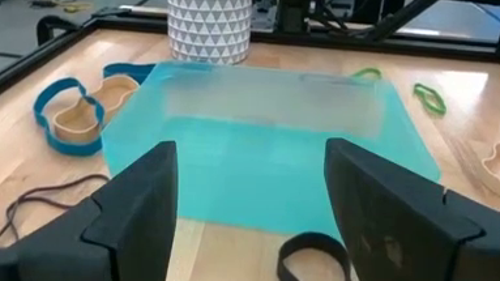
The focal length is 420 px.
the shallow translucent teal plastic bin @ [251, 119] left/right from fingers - Right by 4 cm.
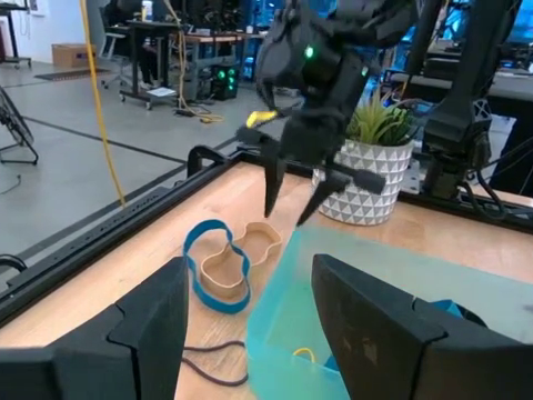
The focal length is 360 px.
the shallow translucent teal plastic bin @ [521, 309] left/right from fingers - Right by 27 cm.
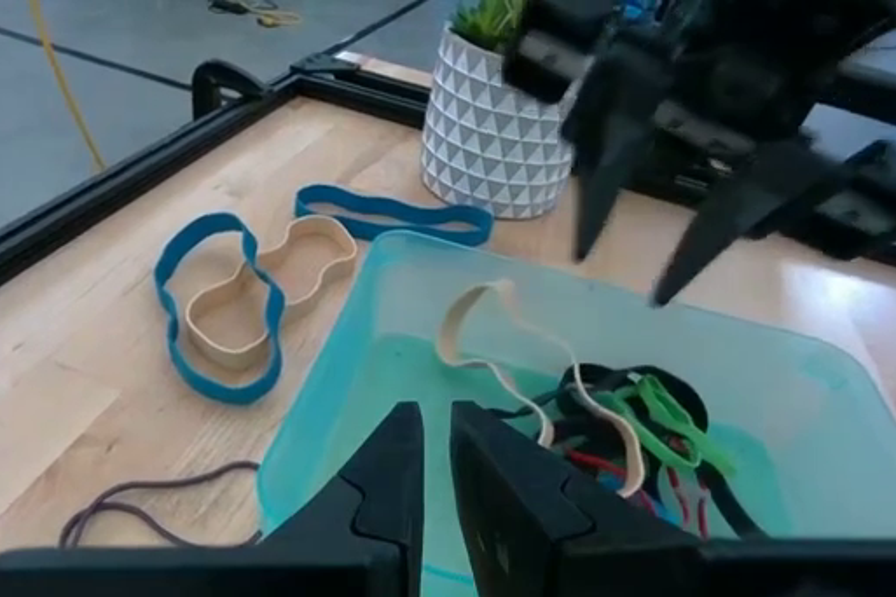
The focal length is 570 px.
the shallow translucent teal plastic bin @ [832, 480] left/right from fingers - Right by 22 cm.
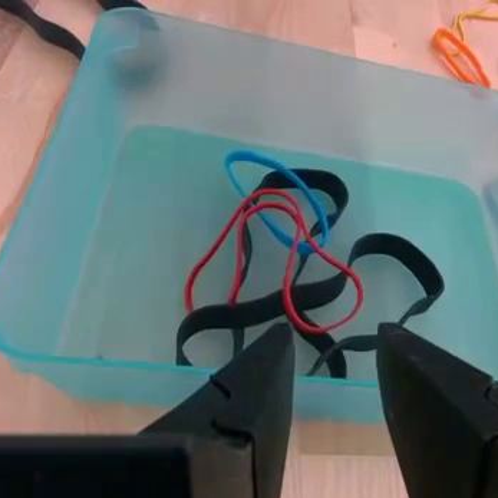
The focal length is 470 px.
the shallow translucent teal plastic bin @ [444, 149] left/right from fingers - Right by 9 cm.
